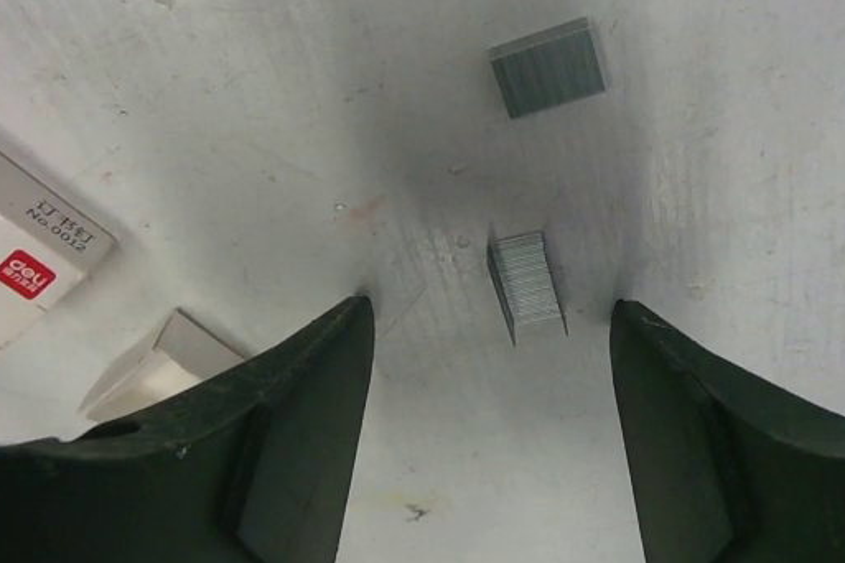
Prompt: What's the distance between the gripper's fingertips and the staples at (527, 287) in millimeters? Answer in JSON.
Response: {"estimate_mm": 11}

